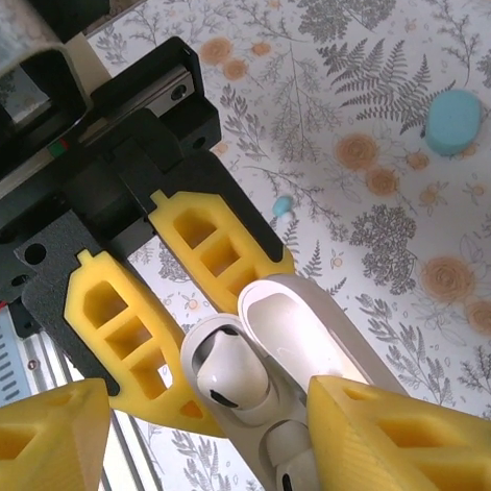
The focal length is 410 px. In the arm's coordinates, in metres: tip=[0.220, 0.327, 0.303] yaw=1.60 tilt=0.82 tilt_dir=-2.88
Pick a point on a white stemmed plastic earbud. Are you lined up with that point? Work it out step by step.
White stemmed plastic earbud: pixel (232, 376)
Spot straight below the gripper: (209, 395)
Offset right in the image ≈ 0.005 m
Offset up in the image ≈ 0.004 m
Image right, in the arm's axes = (cos(yaw), sin(yaw)) = (cos(1.60), sin(1.60)) = (-0.029, 1.000)
Image up, in the arm's axes = (-sin(yaw), cos(yaw)) = (-1.000, -0.029)
Move = offset right * image right + offset up * image up = 0.005 * (-0.029, 1.000) + 0.004 * (-1.000, -0.029) = (-0.004, 0.005) m
New position = tip + move = (0.220, 0.327) + (-0.004, 0.005) = (0.216, 0.332) m
Length of the move = sqrt((-0.004)^2 + 0.005^2) = 0.006 m
Lined up (within 0.02 m)? 0.006 < 0.02, so yes
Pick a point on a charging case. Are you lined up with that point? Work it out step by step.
Charging case: pixel (295, 326)
Spot straight below the gripper: (209, 395)
Offset right in the image ≈ 0.020 m
Offset up in the image ≈ 0.014 m
Image right, in the arm's axes = (cos(yaw), sin(yaw)) = (cos(1.60), sin(1.60)) = (-0.029, 1.000)
Image up, in the arm's axes = (-sin(yaw), cos(yaw)) = (-1.000, -0.029)
Move = offset right * image right + offset up * image up = 0.020 * (-0.029, 1.000) + 0.014 * (-1.000, -0.029) = (-0.015, 0.020) m
New position = tip + move = (0.220, 0.327) + (-0.015, 0.020) = (0.205, 0.347) m
Length of the move = sqrt((-0.015)^2 + 0.020^2) = 0.025 m
Lined up (within 0.02 m)? 0.025 >= 0.02, so no
